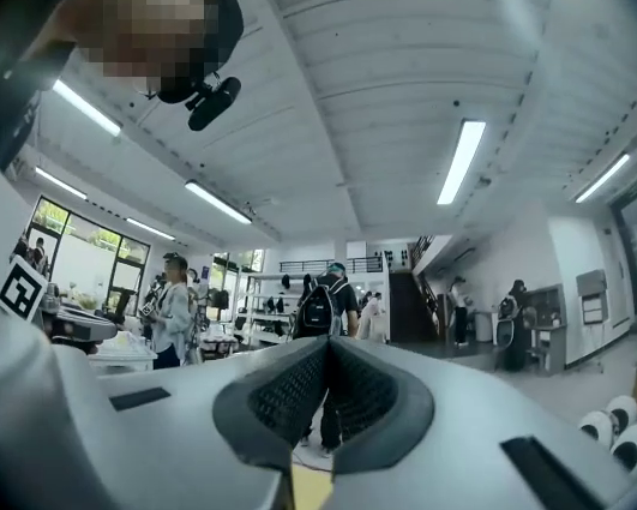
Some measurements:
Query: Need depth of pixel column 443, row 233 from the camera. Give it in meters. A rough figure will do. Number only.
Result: 3.04
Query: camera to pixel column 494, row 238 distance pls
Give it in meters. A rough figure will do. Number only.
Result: 2.84
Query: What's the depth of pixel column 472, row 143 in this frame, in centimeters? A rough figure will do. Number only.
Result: 103
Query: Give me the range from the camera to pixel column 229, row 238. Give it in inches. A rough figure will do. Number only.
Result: 177
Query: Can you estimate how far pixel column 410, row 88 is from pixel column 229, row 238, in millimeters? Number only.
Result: 4705
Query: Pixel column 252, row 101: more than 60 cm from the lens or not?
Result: yes
